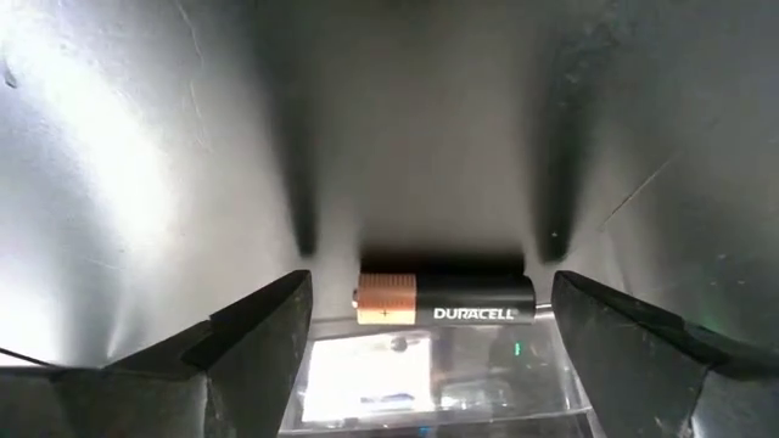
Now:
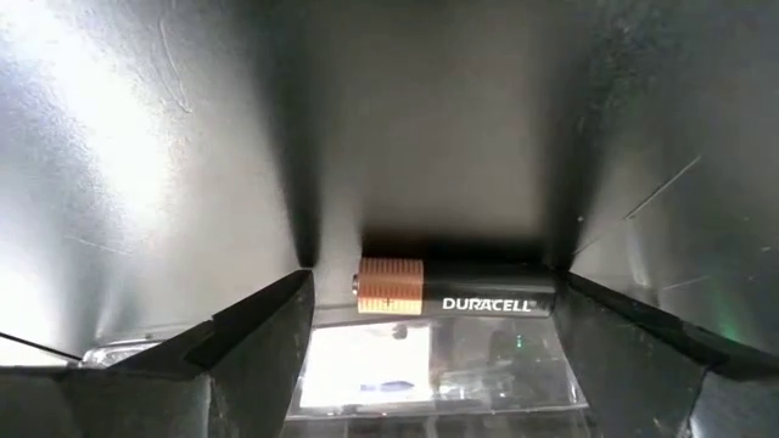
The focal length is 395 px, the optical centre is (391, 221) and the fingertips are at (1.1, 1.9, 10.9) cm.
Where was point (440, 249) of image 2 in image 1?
[431, 266]
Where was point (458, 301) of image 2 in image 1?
[447, 311]
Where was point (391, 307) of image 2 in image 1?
[387, 318]
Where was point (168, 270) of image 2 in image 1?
[175, 286]
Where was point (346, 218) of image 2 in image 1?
[344, 236]
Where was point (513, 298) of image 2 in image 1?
[497, 307]
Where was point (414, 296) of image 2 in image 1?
[408, 307]
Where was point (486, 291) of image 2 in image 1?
[473, 301]
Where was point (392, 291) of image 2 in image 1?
[388, 303]
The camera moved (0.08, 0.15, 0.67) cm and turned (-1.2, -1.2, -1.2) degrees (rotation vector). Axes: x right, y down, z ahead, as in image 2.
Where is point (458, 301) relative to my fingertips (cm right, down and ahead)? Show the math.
Same point in image 1: (447, 311)
Lens distortion: small
Without the rotation = (447, 311) rotated by (1.2, 1.2, 1.2) degrees = (453, 304)
Shift in x = 453 - 458 = -5 px, too small to triangulate
Estimated depth ~ 10.0 cm
Right of the camera = (x - centre x) * depth / focal length = (458 - 391) * 10.0 / 395 = 1.7 cm
Down from the camera = (y - centre y) * depth / focal length = (301 - 221) * 10.0 / 395 = 2.0 cm
From the fingertips = (right, down, depth) - fingertips = (1.7, 2.0, 10.0) - (1.1, 1.9, 10.9) = (0.6, 0.1, -0.9) cm
Is that point where the fingertips would close? yes
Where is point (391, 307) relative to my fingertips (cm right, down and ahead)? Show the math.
Same point in image 1: (387, 318)
Lens distortion: small
Without the rotation = (387, 318) rotated by (1.2, 1.2, 1.2) degrees = (393, 309)
Shift in x = 393 - 391 = 2 px, too small to triangulate
Estimated depth ~ 10.0 cm
Right of the camera = (x - centre x) * depth / focal length = (391 - 391) * 10.0 / 395 = 0.0 cm
Down from the camera = (y - centre y) * depth / focal length = (307 - 221) * 10.0 / 395 = 2.2 cm
From the fingertips = (right, down, depth) - fingertips = (0.0, 2.2, 10.0) - (1.1, 1.9, 10.9) = (-1.1, 0.3, -0.9) cm
Is that point where the fingertips would close? yes
